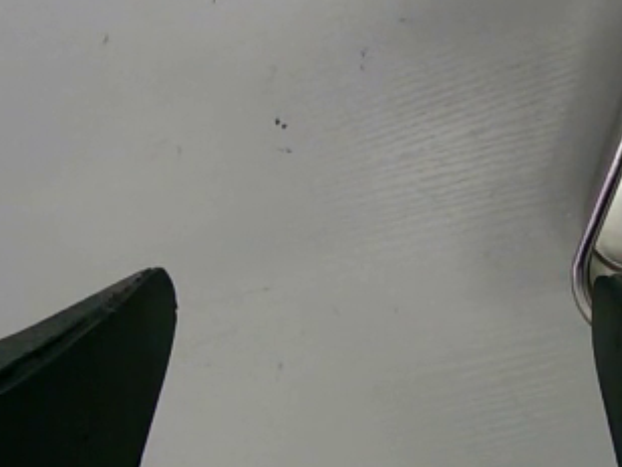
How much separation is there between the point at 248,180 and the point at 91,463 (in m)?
0.198

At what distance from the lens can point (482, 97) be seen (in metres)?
0.276

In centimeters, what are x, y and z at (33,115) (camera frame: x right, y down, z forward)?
(-10.5, -4.5, 31.4)

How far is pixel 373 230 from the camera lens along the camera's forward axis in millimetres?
307

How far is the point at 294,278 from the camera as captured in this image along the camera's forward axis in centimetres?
32.3

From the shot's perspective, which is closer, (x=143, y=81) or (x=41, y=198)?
(x=143, y=81)

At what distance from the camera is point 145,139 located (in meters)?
0.309

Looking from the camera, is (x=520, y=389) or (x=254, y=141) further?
(x=520, y=389)

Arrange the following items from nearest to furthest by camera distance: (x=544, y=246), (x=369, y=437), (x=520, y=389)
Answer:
(x=544, y=246), (x=520, y=389), (x=369, y=437)

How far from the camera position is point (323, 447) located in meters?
0.357

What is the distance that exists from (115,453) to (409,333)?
209 millimetres

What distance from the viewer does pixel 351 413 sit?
346mm

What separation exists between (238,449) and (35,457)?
0.274 metres

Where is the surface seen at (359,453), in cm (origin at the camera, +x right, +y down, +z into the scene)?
(2.2, 9.7, 35.5)

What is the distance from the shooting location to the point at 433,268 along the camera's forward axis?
0.309 metres

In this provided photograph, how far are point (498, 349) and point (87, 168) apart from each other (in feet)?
0.584

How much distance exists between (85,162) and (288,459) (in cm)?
15.7

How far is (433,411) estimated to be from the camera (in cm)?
33.8

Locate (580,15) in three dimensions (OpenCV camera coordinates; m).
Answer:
(0.091, -0.074, 0.257)

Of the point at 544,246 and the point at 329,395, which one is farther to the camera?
the point at 329,395

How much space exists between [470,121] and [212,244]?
0.114m

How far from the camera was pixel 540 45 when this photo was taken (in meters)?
0.264

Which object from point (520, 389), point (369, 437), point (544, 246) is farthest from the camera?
point (369, 437)
